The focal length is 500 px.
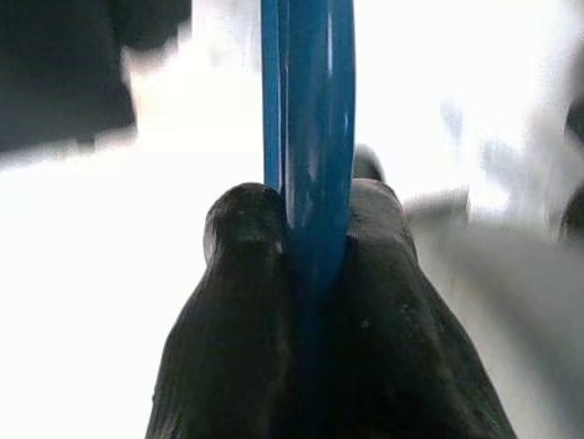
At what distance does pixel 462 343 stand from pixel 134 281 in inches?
24.48

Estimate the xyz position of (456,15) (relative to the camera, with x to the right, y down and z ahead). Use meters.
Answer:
(0.190, -0.236, 0.576)

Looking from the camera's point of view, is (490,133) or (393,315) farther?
(490,133)

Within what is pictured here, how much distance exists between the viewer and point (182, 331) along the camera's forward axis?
6.1 cm

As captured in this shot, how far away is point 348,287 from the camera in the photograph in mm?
67

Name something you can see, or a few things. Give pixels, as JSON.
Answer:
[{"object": "blue hanger", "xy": [311, 78]}]

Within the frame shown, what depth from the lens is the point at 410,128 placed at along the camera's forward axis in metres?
0.601

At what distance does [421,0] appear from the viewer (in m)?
0.571

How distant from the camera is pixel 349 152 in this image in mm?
65

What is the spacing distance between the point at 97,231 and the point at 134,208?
0.194ft

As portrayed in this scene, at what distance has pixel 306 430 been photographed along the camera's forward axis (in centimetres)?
7.0

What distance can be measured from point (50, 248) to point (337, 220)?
0.649 m

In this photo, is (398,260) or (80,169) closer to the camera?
(398,260)

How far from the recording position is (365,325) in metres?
0.062

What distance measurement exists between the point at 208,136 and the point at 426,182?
0.892ft

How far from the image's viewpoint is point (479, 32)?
580 mm

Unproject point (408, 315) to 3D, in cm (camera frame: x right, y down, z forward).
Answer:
(1.4, 1.2, 6.2)
